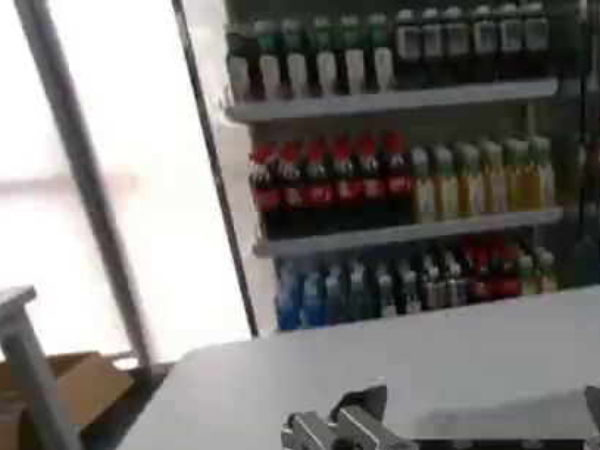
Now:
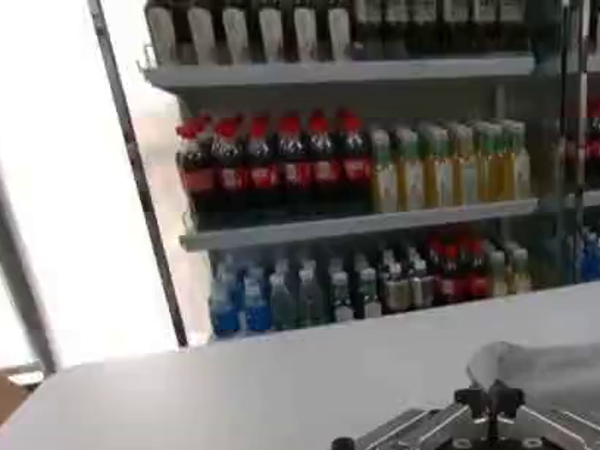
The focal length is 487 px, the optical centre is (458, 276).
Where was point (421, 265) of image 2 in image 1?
[456, 268]
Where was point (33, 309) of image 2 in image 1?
[133, 311]
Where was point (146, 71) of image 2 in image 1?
[226, 109]
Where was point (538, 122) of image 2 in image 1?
[564, 138]
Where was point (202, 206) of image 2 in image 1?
[270, 220]
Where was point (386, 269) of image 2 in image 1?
[425, 272]
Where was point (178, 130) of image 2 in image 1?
[251, 156]
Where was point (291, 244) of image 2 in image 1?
[345, 251]
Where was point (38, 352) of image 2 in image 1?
[136, 344]
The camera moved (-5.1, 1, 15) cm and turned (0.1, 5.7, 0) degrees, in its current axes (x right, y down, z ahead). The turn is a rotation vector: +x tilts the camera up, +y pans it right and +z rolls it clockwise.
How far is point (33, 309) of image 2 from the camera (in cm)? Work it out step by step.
Match in image 1: (133, 311)
Lens distortion: too large to triangulate
Depth by eye ≈ 160.5 cm
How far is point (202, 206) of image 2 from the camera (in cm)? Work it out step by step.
Match in image 1: (270, 220)
Lens distortion: small
Corrected for the turn = (270, 220) rotated by (-0.1, -5.7, 0) degrees = (212, 218)
Parallax in y = 218 - 206 = 12 px
Pixels from centre = 218 - 276 = -58 px
Depth = (focal length × move down - pixels from centre × move ahead) / parallax = (487 × 1 - (-58) × 15) / 12 = (487 - (-870)) / 12 = 1357 / 12 = 113.1 cm
